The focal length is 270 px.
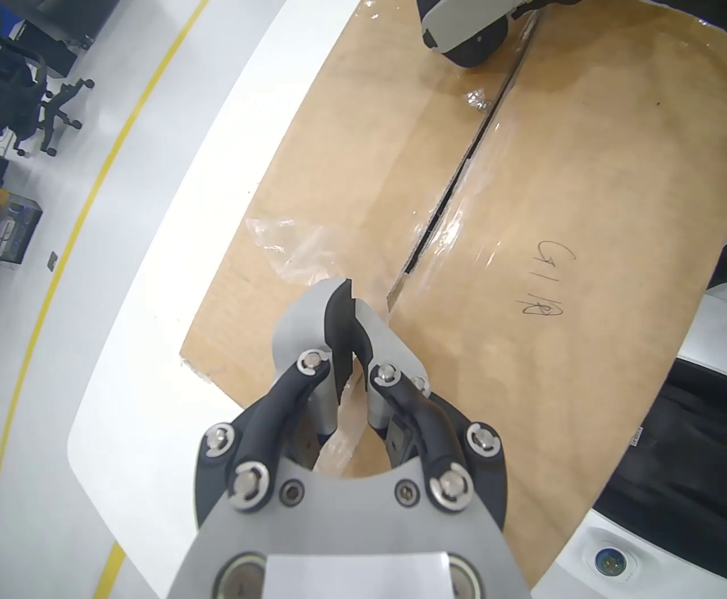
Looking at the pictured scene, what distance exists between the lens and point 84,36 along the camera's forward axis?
6.421 feet

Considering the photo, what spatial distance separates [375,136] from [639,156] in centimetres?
12.7

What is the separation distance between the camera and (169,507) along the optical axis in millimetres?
381

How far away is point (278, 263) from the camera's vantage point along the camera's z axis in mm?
166

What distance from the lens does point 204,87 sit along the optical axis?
4.617ft

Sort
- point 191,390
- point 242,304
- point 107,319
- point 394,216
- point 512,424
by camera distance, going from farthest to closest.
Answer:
point 107,319 > point 191,390 > point 242,304 > point 394,216 > point 512,424

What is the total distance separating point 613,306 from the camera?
0.359 feet

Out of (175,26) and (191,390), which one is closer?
(191,390)

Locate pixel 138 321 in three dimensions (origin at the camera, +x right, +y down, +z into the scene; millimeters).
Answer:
(-361, 32, 440)

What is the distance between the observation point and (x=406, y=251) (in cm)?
13.8

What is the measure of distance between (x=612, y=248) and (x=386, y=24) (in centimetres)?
18.8

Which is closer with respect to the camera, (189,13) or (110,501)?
(110,501)

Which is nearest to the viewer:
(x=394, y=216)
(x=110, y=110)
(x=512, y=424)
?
(x=512, y=424)

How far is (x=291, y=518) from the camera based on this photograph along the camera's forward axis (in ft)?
0.182

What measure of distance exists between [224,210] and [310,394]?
40.7 centimetres

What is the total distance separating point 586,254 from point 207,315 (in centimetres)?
21.5

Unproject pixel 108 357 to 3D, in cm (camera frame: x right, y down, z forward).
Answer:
(-43.3, 9.7, 45.6)

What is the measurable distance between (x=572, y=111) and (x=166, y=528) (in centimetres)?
63.8

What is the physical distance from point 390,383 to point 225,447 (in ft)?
0.161

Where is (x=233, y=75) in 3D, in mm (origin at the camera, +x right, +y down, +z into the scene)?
(-634, -1183, 1348)

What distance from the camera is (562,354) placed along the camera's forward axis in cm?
11.3

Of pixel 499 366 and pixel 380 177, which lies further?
pixel 380 177

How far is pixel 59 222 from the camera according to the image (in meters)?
1.706
